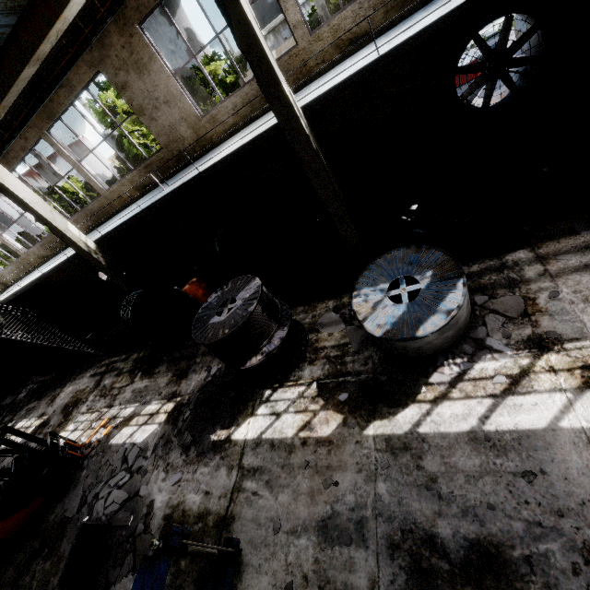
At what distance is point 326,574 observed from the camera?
4.18 m

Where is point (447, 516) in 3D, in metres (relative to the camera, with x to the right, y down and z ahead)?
(2.03, 2.95, 3.93)

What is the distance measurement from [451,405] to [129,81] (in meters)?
12.3

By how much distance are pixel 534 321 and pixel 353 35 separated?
8057 mm

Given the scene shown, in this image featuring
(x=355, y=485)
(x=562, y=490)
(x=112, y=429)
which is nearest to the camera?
(x=562, y=490)

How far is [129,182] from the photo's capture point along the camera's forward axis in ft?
38.9

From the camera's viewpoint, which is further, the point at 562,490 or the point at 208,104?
the point at 208,104

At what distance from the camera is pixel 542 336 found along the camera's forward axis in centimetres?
476

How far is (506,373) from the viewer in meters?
4.68

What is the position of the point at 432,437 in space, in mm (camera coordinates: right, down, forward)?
(2161, 2233, 4625)

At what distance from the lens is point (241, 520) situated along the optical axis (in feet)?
17.5

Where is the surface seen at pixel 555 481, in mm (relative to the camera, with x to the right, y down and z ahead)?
(3200, 2294, 3625)

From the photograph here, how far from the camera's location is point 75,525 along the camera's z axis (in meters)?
7.43

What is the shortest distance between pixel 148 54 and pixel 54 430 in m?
13.6

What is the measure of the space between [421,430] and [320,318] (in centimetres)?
369

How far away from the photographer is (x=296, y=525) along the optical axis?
480 cm

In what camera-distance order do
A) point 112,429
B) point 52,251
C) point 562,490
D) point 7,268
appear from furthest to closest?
1. point 7,268
2. point 52,251
3. point 112,429
4. point 562,490

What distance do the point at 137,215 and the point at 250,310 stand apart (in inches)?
249

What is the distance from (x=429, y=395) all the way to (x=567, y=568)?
7.66ft

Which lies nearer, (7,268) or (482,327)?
(482,327)

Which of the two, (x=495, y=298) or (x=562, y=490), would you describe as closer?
(x=562, y=490)

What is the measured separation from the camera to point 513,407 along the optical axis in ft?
14.3

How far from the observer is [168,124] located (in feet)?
32.9
